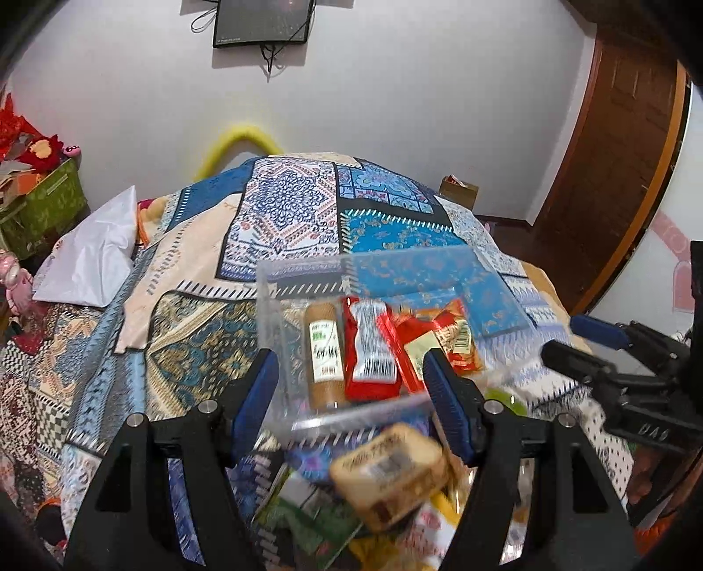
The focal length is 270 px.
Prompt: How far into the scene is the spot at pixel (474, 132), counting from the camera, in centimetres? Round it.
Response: The depth is 127 cm.

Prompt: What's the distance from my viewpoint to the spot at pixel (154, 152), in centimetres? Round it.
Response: 93 cm or so.

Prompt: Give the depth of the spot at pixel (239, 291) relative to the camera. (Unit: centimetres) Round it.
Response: I'd estimate 32 cm.

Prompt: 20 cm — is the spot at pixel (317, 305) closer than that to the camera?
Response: no

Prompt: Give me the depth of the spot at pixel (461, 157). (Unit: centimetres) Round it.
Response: About 139 cm from the camera.

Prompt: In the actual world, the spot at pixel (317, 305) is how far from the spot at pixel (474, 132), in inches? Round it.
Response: About 61 in.

